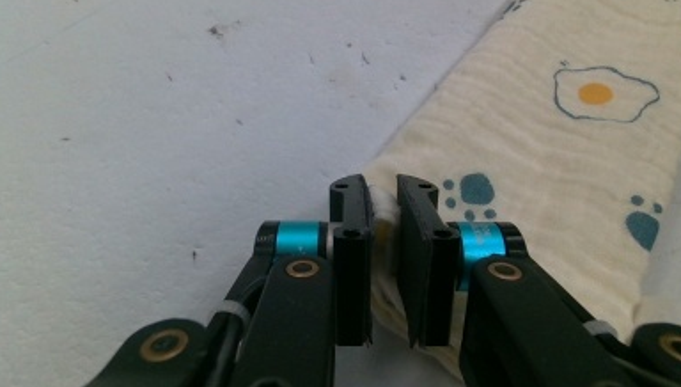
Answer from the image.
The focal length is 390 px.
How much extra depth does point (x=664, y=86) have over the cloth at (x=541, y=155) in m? 0.030 m
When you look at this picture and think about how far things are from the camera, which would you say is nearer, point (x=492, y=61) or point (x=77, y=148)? Point (x=77, y=148)
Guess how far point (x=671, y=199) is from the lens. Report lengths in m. 0.131 m
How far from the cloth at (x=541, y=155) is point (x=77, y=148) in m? 0.150 m
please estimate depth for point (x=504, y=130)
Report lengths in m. 0.127 m
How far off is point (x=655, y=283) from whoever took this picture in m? 0.112 m
